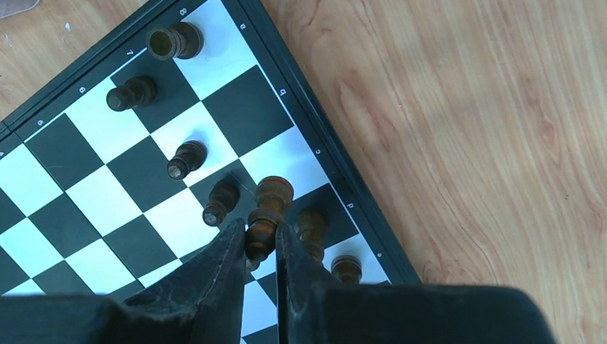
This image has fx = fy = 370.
What's the range from the camera to the surface at (220,168)?
(A) 20.2 centimetres (B) 12.5 centimetres (C) 7.7 centimetres
Answer: (A) 20.2 centimetres
Would you say the surface at (93,62) lies more than 10 centimetres from where the camera is?
(A) Yes (B) No
Answer: (A) Yes
Quick check: how far is the surface at (220,168) from the surface at (473,46)?
(A) 29.0 centimetres (B) 7.1 centimetres (C) 14.3 centimetres (D) 58.7 centimetres
Answer: (C) 14.3 centimetres
How much distance separates the camera from the surface at (570,293)?
(A) 2.4 centimetres (B) 11.1 centimetres (C) 5.1 centimetres (D) 24.2 centimetres
Answer: (D) 24.2 centimetres
The surface at (189,247) or the surface at (547,50): which one is farther away from the camera?
(A) the surface at (189,247) (B) the surface at (547,50)
Answer: (A) the surface at (189,247)
Please report the distance between the lens and the surface at (356,94).
(A) 20.4 centimetres (B) 14.3 centimetres
Answer: (A) 20.4 centimetres
Does the surface at (473,46) sit beyond the 10 centimetres mark from the camera?
(A) Yes (B) No
Answer: (A) Yes
